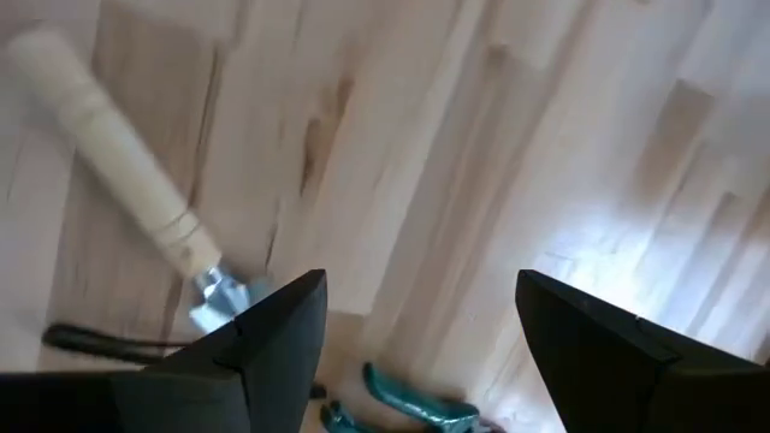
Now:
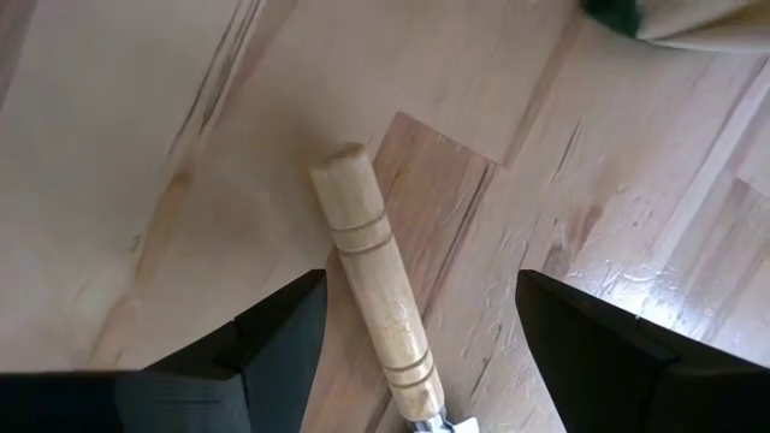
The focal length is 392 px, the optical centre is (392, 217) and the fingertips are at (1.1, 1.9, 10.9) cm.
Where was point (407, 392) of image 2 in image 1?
[171, 252]
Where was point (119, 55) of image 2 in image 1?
out of view
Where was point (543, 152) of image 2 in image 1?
[273, 27]
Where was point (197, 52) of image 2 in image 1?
out of view
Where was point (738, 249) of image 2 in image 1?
[509, 114]
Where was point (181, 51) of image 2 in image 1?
out of view
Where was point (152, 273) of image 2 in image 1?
out of view
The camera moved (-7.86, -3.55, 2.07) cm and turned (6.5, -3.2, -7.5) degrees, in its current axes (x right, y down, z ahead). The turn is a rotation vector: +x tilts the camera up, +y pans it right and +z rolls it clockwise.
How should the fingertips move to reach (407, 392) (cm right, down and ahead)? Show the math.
In image 1: (171, 252)
Lens distortion: small
Corrected for the turn = (171, 252) rotated by (-6.5, 3.2, 7.5) degrees = (191, 268)
Disparity in x = 191 - 407 = -216 px
Pixels from centre = 191 - 392 = -201 px
Depth = (focal length * move right - pixels from centre * move ahead) / disparity = (392 * (-7.86) - (-201) * 2.07) / (-216) = (-3081.12 - (-416.07)) / (-216) = -2665.05 / (-216) = 12.3 cm
Right of the camera = (x - centre x) * depth / focal length = (407 - 392) * 12.3 / 392 = 0.5 cm
Down from the camera = (y - centre y) * depth / focal length = (392 - 217) * 12.3 / 392 = 5.5 cm
From the fingertips = (right, down, depth) - fingertips = (0.5, 5.5, 12.3) - (1.1, 1.9, 10.9) = (-0.6, 3.6, 1.4) cm
Between the fingers? no
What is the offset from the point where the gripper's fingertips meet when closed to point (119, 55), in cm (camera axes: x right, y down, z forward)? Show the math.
In image 1: out of view, so can't triangulate
Depth ≈ 9.2 cm
Right of the camera = (x - centre x) * depth / focal length = (119 - 392) * 9.2 / 392 = -6.4 cm
Down from the camera = (y - centre y) * depth / focal length = (55 - 217) * 9.2 / 392 = -3.8 cm
From the fingertips = (right, down, depth) - fingertips = (-6.4, -3.8, 9.2) - (1.1, 1.9, 10.9) = (-7.5, -5.7, -1.7) cm
Between the fingers? no
